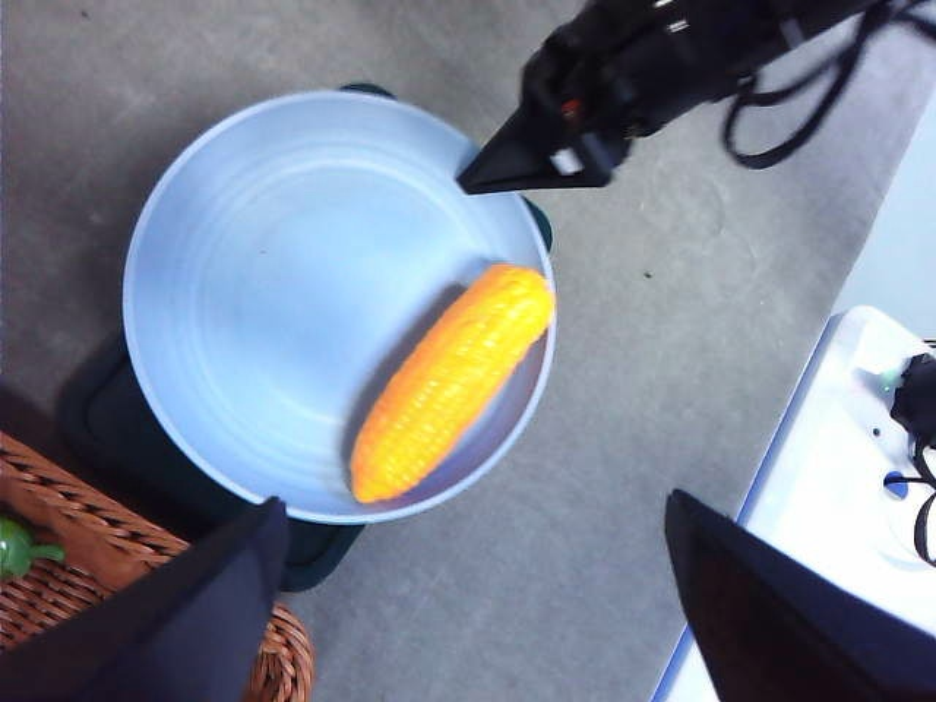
gripper aperture needed for the corn? -> About 0.050 m.
What's the depth to the corn? -> Approximately 0.340 m.
How far does the corn extend at its longest? -> Maybe 0.153 m.
Length of the straight line joining the wicker basket @ x=59, y=587 and the corn @ x=451, y=378? -> 0.212 m or so.
